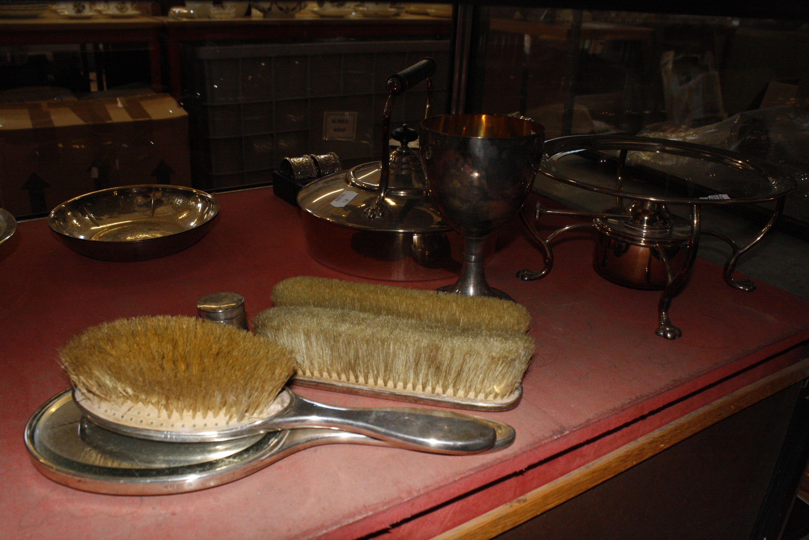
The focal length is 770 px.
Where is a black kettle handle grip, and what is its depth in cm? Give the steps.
Pixel: (411, 76)
Edges: (387, 90), (434, 62)
Apparent size = sqrt((434 - 387)**2 + (90 - 62)**2) = 55 px
True size ~ 4.6 cm
Depth = focal length * true size / apparent size = 770 * 4.6 / 55 = 64.4 cm
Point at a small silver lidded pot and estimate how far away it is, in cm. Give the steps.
Pixel: (223, 309)
Edges: (196, 302), (246, 316)
Apparent size = sqrt((246 - 196)**2 + (316 - 302)**2) = 52 px
True size ~ 3.5 cm
Depth = focal length * true size / apparent size = 770 * 3.5 / 52 = 51.8 cm
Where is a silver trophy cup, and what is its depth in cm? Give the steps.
Pixel: (479, 180)
Edges: (471, 295), (484, 114)
Apparent size = sqrt((484 - 471)**2 + (295 - 114)**2) = 181 px
True size ~ 12.9 cm
Depth = focal length * true size / apparent size = 770 * 12.9 / 181 = 54.9 cm
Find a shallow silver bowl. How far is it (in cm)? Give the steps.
Pixel: (133, 222)
Edges: (51, 228), (217, 212)
Apparent size = sqrt((217 - 51)**2 + (228 - 212)**2) = 167 px
True size ~ 15.9 cm
Depth = focal length * true size / apparent size = 770 * 15.9 / 167 = 73.3 cm
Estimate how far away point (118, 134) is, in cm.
96.2
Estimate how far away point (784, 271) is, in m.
0.74
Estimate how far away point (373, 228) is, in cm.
63.4
